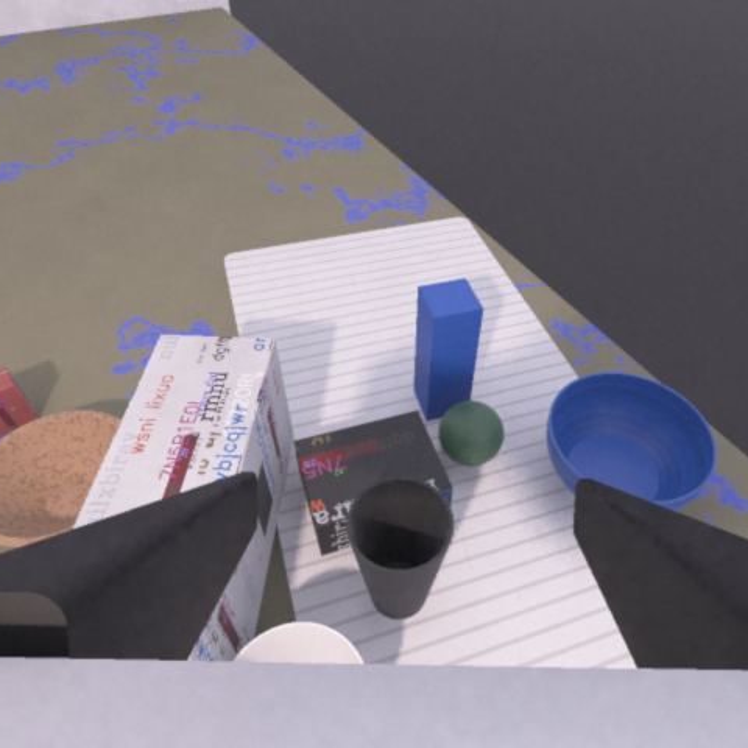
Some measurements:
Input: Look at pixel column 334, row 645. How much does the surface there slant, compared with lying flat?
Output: ~89°.
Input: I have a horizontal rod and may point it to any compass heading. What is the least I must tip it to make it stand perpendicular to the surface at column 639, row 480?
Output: ~90°.
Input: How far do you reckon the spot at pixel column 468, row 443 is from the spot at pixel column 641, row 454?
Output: ~11.3 centimetres.
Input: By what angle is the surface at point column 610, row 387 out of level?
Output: ~81°.
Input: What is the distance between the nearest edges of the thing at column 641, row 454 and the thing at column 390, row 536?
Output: ~7.9 centimetres.
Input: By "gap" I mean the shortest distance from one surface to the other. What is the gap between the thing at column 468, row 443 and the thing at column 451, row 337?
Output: ~1.0 centimetres.
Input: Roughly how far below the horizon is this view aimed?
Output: ~47°.
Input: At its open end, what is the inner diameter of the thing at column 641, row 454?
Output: ~8.7 centimetres.
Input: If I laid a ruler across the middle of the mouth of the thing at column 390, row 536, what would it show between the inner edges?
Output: ~4.2 centimetres.
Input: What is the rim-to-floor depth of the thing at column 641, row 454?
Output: ~3.8 centimetres.
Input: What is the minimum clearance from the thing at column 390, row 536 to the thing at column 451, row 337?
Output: ~8.7 centimetres.
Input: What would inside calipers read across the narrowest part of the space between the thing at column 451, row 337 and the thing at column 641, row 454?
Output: ~4.9 centimetres.
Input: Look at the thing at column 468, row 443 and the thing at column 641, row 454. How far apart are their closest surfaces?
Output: ~2.4 centimetres.
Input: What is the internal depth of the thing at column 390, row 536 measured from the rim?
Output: ~6.4 centimetres.
